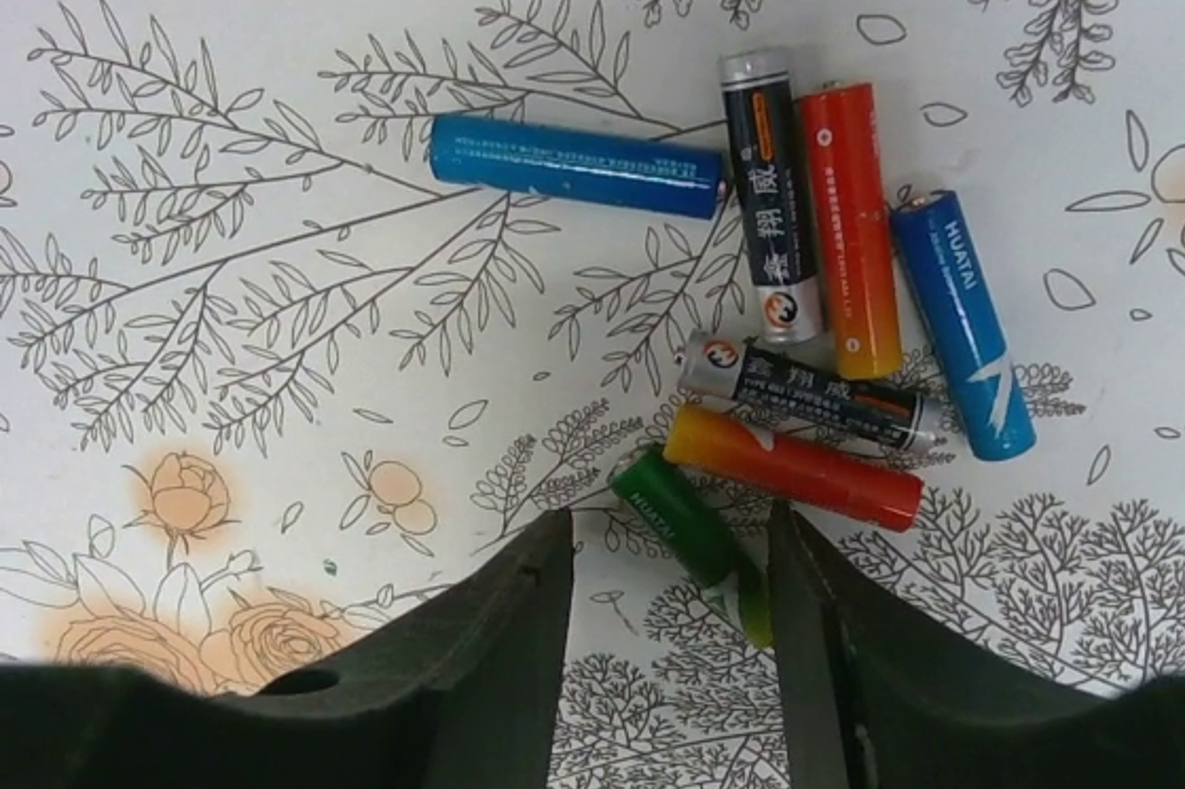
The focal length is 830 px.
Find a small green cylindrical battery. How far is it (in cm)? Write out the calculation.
Location: (650, 485)
Edge pixels: (681, 564), (725, 524)
Apparent span = sqrt((725 - 681)^2 + (564 - 524)^2) = 59 px
Real span: about 1.0 cm
Depth = focal length * real span / apparent span = 830 * 1.0 / 59 = 14.1 cm
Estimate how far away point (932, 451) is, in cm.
14.3
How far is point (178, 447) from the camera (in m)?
0.160
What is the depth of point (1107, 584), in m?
0.149
